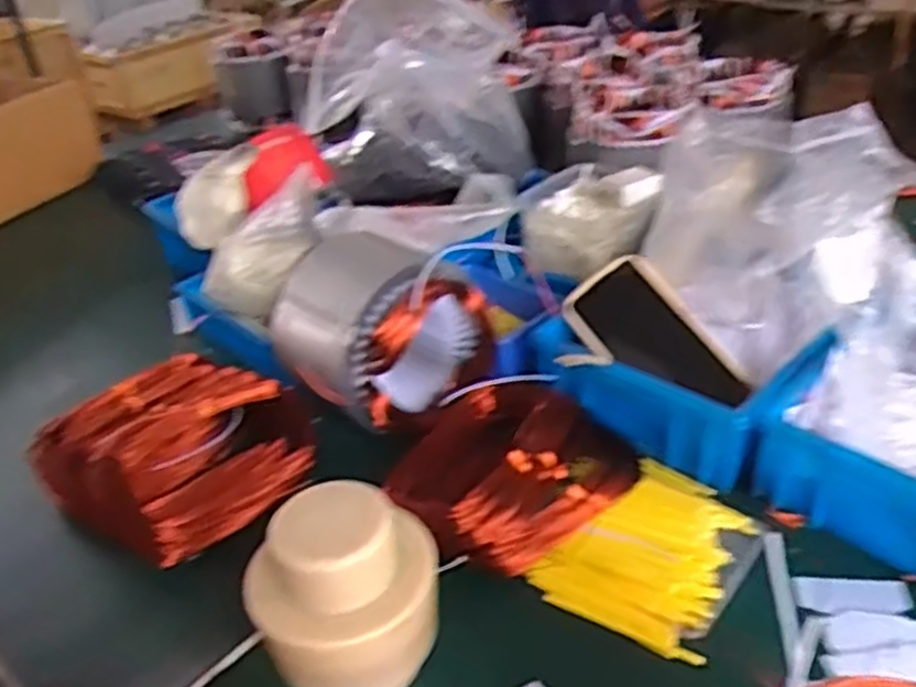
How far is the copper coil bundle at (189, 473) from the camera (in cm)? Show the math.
Edge pixels: (75, 518), (292, 392)
True span: about 21.3 cm
Span in pixels = sqrt((292 - 75)^2 + (518 - 392)^2) = 251 px
Focal length: about 810 px
Depth = focal length * true span / span in pixels = 810 * 21.3 / 251 = 68.7 cm
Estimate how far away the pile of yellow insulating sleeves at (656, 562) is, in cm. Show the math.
Edge pixels: (524, 575), (706, 661)
True span: about 14.6 cm
Span in pixels = sqrt((706 - 524)^2 + (661 - 575)^2) = 201 px
Depth = focal length * true span / span in pixels = 810 * 14.6 / 201 = 58.8 cm
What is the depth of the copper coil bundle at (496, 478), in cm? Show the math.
Edge pixels: (442, 557), (597, 422)
True span: about 16.3 cm
Span in pixels = sqrt((597 - 442)^2 + (557 - 422)^2) = 206 px
Depth = focal length * true span / span in pixels = 810 * 16.3 / 206 = 64.1 cm
